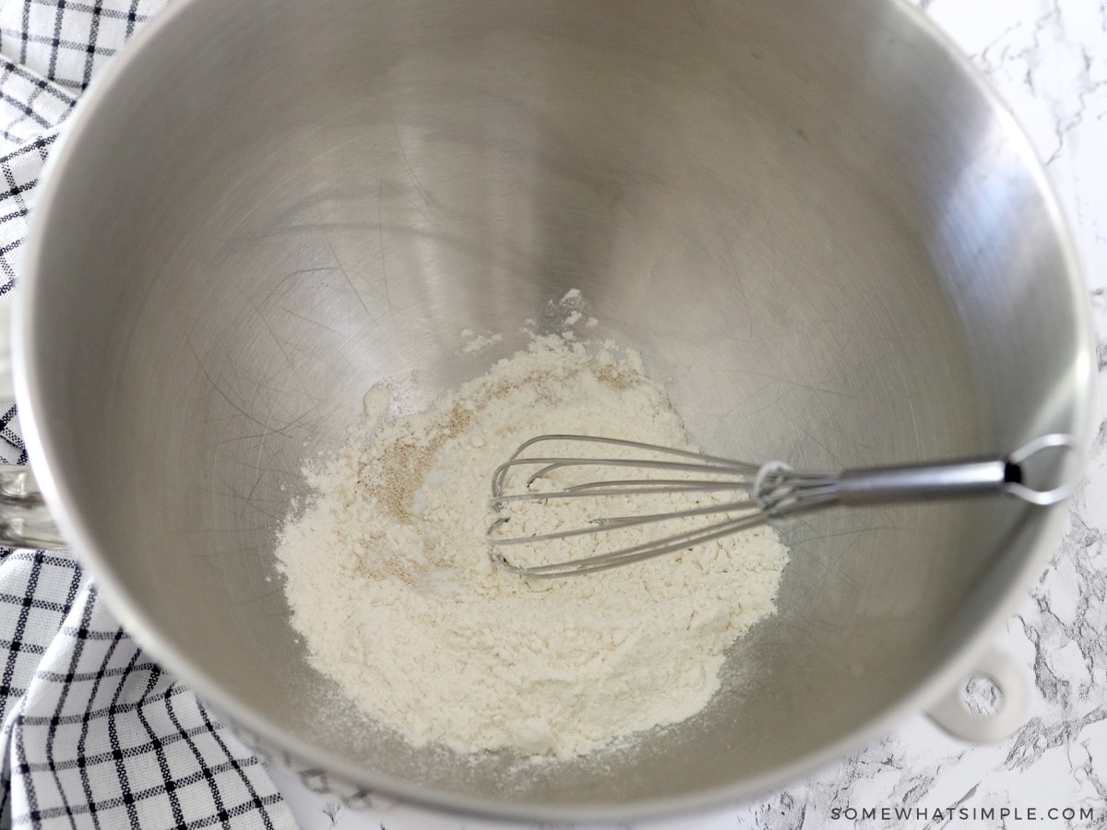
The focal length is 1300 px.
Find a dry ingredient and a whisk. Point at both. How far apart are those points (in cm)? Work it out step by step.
Dry ingredient: at (482, 616), depth ≈ 35.2 cm
Whisk: at (712, 477), depth ≈ 37.5 cm
Gap in the image plane ≈ 7.5 cm
Depth gap = 37.5 - 35.2 = 2.3 cm
Straight-line distance = √(gap in the image plane² + depth gap²) = √(7.5² + 2.3²) = 7.8 cm
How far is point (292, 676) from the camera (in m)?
0.328
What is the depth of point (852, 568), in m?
0.343
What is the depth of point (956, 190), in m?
0.324
